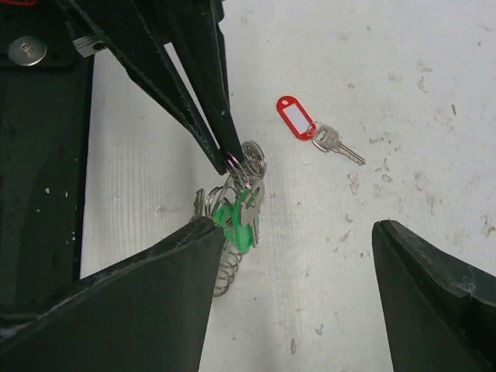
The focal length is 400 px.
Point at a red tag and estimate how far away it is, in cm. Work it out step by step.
Location: (296, 117)
Edges: (281, 98), (311, 137)
Span in pixels = √((311 − 281)² + (137 − 98)²) = 49 px
Actual span ≈ 4.8 cm
Depth = focal length × actual span / span in pixels = 400 × 4.8 / 49 = 39.2 cm
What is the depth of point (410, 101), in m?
0.402
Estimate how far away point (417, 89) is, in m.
0.409
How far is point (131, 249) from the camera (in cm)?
31.0
